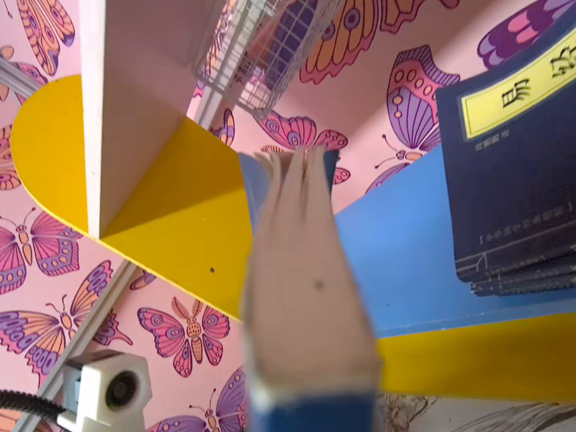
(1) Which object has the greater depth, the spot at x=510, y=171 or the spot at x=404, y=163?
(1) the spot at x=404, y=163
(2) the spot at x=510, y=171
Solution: 1
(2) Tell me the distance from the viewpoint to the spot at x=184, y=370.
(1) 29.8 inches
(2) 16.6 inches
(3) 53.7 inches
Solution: 1
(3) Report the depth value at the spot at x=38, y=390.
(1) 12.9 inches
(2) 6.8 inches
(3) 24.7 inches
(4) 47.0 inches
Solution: 3
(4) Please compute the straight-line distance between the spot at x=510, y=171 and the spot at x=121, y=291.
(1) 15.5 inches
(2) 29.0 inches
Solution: 2
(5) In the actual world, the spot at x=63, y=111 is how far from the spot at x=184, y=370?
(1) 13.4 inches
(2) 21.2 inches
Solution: 2
